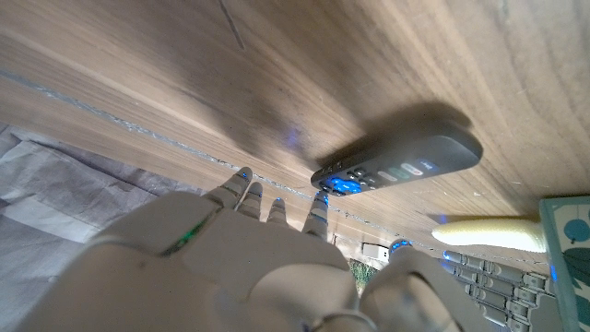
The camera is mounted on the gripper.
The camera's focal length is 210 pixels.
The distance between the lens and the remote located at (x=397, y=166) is 127 millimetres.
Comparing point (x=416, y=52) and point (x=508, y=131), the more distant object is point (x=508, y=131).
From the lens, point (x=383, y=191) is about 233 millimetres away.
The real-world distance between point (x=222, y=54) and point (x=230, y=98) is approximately 33 millimetres.
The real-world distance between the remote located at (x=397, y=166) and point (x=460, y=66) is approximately 56 millimetres.
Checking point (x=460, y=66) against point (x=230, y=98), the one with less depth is point (x=460, y=66).
